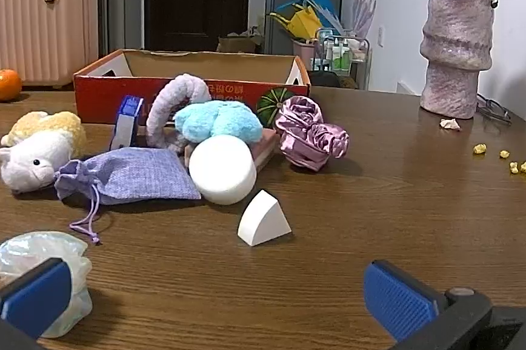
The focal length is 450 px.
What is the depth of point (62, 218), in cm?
39.0
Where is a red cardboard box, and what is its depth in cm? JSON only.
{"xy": [109, 88], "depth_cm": 60.3}
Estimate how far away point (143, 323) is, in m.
0.275
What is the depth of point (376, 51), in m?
2.070
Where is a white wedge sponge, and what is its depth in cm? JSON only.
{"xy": [263, 218], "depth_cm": 35.6}
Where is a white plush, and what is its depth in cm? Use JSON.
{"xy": [32, 163], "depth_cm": 41.4}
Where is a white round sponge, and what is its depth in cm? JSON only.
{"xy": [223, 168], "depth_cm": 40.3}
